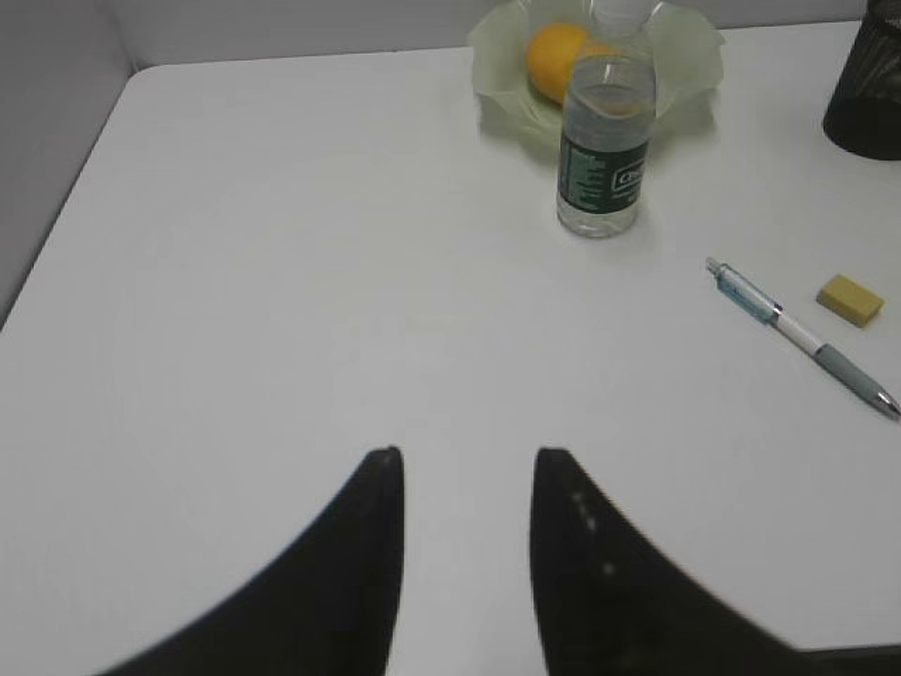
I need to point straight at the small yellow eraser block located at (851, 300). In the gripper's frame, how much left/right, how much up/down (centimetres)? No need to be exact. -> 25 centimetres right, then 8 centimetres down
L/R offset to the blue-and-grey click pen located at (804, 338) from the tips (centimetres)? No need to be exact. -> 21 centimetres right
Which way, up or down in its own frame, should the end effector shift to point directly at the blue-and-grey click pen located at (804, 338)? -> down
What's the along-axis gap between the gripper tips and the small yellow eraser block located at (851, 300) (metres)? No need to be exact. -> approximately 0.31 metres
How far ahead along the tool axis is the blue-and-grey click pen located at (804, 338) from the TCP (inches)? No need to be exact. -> approximately 11 inches
